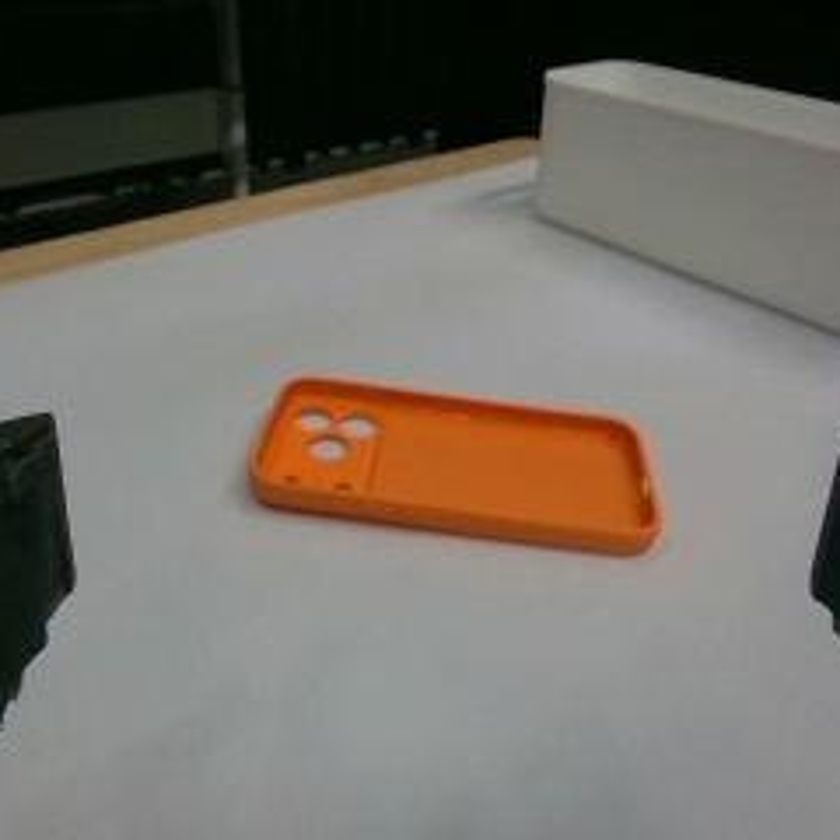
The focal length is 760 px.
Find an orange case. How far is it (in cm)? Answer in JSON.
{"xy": [523, 474], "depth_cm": 30.6}
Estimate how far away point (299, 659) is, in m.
0.231
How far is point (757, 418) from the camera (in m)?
0.349
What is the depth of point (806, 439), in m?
0.336
